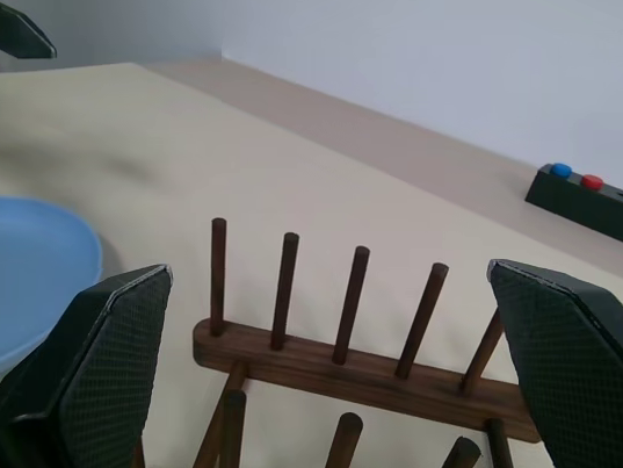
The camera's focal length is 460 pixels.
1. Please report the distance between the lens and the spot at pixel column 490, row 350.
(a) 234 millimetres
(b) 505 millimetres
a
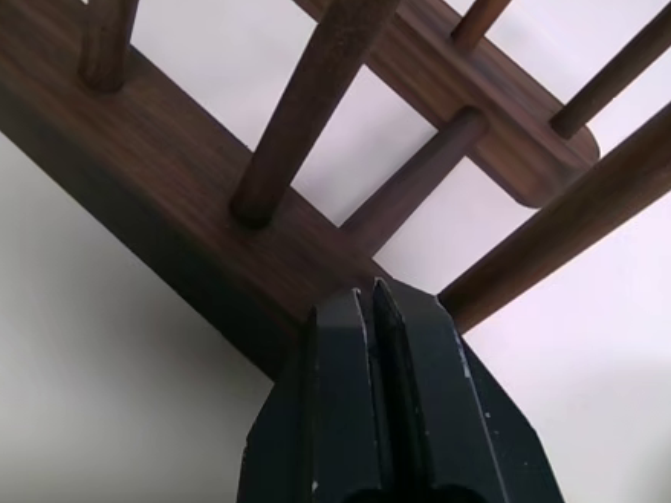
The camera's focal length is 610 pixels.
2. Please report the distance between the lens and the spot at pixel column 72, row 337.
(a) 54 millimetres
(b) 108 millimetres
b
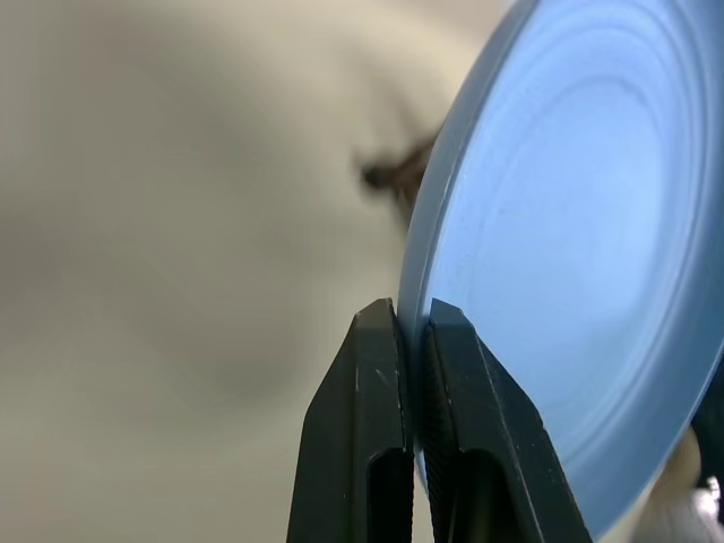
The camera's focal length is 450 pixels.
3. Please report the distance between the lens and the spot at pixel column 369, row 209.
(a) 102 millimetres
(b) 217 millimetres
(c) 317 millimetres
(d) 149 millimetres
c
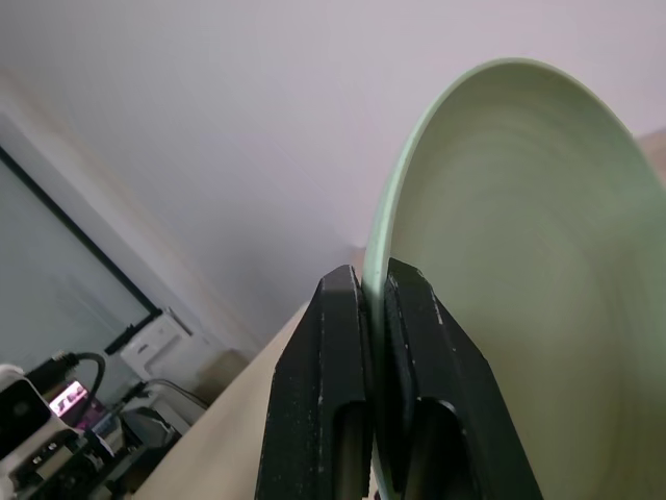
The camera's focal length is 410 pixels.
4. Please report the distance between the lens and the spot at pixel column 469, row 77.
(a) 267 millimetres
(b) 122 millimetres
b
